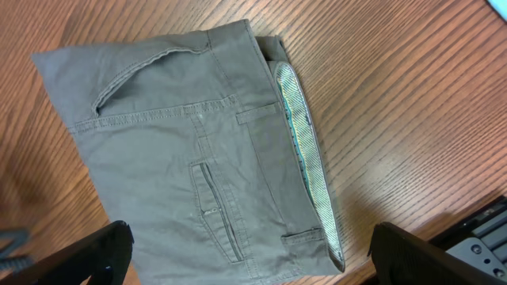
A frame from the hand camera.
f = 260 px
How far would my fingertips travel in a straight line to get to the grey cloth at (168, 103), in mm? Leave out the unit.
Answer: 223
